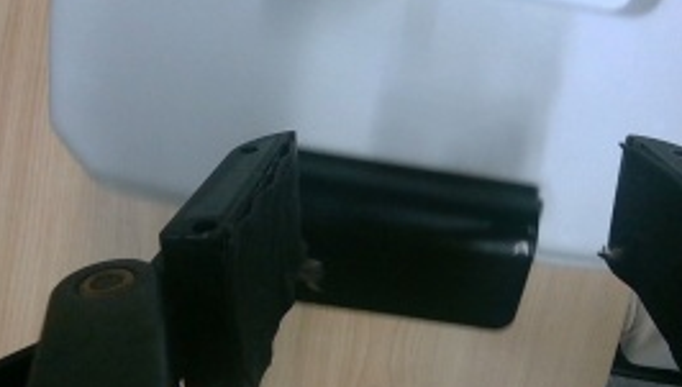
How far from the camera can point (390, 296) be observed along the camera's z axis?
13.5 cm

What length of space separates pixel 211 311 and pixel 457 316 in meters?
0.076

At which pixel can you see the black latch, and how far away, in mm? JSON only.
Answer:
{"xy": [416, 255], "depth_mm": 131}

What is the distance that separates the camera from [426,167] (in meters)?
0.140

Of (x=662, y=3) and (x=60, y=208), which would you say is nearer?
(x=662, y=3)

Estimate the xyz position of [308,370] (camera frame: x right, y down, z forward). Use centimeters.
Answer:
(-1.6, 9.4, 30.9)

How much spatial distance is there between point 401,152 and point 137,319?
88mm

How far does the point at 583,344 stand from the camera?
0.953 feet

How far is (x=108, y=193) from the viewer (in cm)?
29.7

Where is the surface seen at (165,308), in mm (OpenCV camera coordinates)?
(-21, 14, 71)

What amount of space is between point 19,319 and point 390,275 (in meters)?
0.259

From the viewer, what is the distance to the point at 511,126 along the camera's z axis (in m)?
0.136

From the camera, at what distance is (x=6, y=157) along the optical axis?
0.975ft

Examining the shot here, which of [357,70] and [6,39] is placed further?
[6,39]

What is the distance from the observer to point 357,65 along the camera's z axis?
139 mm

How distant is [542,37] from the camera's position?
0.130 m

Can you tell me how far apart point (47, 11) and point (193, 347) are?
0.260m

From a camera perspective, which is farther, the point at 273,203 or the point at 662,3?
the point at 662,3
